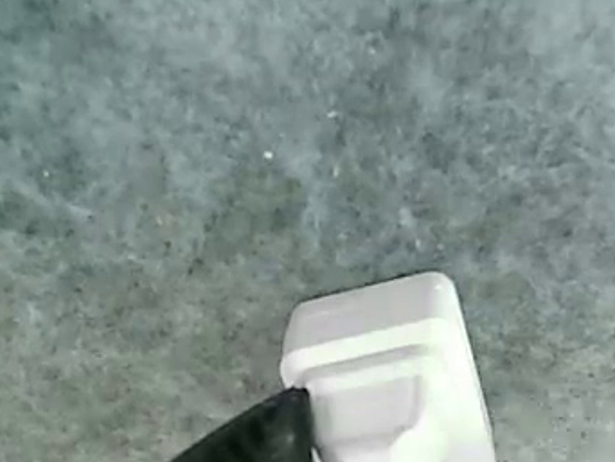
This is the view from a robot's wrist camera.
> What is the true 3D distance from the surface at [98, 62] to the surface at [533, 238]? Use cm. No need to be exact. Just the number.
8
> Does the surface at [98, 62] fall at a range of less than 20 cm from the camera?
Yes
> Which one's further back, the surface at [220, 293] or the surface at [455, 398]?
surface at [220, 293]
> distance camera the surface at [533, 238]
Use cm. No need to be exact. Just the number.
13
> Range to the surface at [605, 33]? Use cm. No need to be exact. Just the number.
12
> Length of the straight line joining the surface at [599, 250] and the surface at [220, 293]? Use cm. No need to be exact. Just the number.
7
